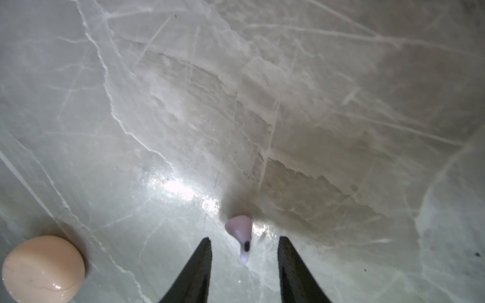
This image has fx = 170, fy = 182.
Operator: need to line the fingers up with the closed pink case at pixel x=43, y=267, which way, left or right?
Robot: left
Operator: What distance is the closed pink case at pixel x=43, y=267 from the camera at?
Robot: 4.3 inches
Operator: In the tool frame, what's the up-or-down component of the offset to the closed pink case at pixel x=43, y=267 from the tool axis?
Robot: down by 1.0 inches
